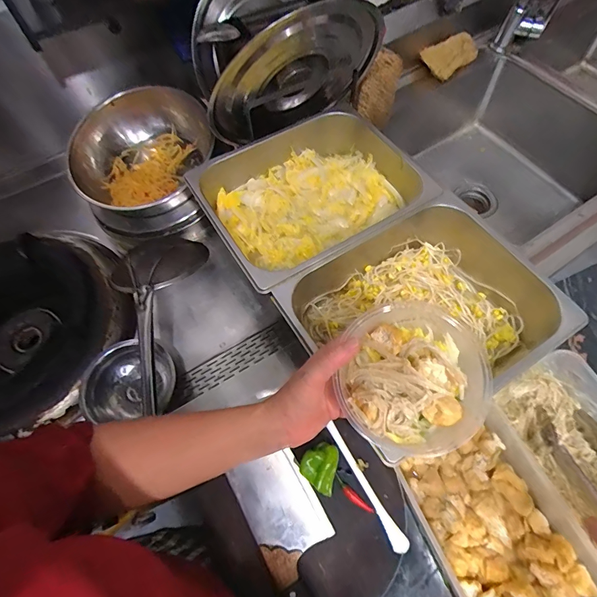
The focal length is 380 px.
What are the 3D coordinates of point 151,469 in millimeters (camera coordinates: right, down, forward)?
(-137, 159, 354)

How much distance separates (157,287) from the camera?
1.976 ft

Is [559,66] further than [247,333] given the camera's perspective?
Yes

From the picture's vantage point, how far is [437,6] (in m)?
0.82

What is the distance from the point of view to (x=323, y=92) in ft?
2.26

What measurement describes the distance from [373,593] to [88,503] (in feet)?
1.06

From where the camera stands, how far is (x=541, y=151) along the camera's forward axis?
107.7 cm

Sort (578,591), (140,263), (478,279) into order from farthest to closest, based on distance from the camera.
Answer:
(140,263), (478,279), (578,591)

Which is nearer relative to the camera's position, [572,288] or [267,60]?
[267,60]

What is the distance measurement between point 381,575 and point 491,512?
0.516ft

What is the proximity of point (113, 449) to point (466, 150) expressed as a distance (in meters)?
1.11

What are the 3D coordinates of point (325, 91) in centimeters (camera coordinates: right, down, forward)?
(4.8, -37.4, 68.9)

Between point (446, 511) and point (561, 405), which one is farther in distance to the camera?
point (561, 405)

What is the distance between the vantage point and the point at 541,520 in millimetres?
453

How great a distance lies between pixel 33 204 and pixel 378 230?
721 mm

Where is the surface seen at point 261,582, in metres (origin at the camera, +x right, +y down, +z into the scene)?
(-0.041, 0.321, 0.430)

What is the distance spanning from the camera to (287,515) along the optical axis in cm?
46.4

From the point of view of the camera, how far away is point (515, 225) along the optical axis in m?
0.92

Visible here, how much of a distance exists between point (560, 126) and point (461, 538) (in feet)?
3.49

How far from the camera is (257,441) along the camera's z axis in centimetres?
36.7

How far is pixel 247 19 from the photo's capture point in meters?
0.59

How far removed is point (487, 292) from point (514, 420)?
0.622 ft

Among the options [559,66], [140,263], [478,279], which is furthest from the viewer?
[559,66]
